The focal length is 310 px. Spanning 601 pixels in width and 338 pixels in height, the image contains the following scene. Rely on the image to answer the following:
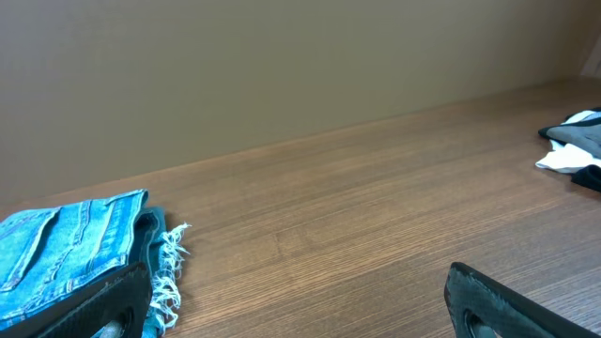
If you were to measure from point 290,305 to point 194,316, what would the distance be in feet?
0.304

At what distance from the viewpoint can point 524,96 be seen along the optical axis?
2.415 feet

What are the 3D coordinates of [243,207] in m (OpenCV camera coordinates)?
(-0.084, 0.056, 0.444)

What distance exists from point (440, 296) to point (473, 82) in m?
0.628

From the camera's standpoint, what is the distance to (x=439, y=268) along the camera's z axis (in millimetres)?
312

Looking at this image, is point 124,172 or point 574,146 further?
point 124,172

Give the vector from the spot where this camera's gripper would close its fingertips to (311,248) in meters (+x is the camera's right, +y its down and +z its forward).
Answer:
(0.012, 0.058, 0.262)

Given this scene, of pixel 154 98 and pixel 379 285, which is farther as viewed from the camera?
pixel 154 98

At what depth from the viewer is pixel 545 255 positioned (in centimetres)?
31.0

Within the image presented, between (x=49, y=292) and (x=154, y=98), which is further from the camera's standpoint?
(x=154, y=98)

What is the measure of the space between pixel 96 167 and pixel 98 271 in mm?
355

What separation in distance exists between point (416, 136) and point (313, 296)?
41.3 cm

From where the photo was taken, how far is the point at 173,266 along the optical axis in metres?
0.330

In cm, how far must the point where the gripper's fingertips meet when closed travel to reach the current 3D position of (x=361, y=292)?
22.6

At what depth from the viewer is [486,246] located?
330 millimetres

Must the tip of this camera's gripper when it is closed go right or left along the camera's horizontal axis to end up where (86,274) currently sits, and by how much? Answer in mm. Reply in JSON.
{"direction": "left", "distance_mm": 190}

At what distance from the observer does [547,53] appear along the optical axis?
0.763m

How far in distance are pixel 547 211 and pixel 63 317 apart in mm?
464

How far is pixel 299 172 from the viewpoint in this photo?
1.706 feet

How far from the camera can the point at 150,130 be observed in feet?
1.807

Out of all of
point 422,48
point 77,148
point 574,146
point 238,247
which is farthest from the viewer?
point 422,48

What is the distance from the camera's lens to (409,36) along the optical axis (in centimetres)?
62.6

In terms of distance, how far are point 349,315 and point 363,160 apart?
30.6 centimetres

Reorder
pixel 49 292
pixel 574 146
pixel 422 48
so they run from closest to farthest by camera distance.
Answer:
pixel 49 292
pixel 574 146
pixel 422 48

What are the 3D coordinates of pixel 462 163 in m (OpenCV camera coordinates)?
(0.259, -0.009, 0.490)

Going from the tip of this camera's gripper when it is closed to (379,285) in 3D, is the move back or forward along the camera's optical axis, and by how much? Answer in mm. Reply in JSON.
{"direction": "forward", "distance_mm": 205}

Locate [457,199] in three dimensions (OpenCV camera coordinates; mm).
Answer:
(210, 40, 409)
